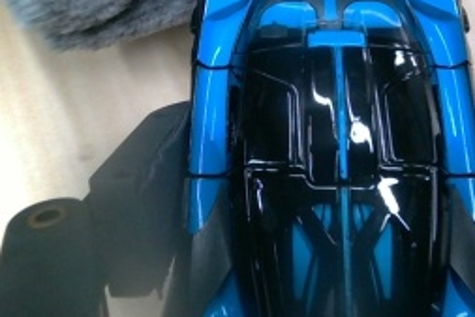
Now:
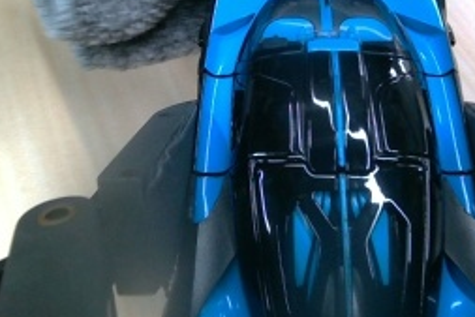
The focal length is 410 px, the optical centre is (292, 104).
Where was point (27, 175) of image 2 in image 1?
out of view
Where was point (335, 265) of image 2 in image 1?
moved
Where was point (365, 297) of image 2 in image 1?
moved
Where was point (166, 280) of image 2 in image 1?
on the gripper
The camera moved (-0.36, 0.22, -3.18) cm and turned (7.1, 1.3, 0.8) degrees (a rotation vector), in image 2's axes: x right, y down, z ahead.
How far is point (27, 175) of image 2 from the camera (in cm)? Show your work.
Same point in image 1: out of view, so can't triangulate
Estimated depth ~ 17.2 cm
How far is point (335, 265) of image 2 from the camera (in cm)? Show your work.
Same point in image 1: it moved, so can't triangulate
Estimated depth ~ 6.6 cm
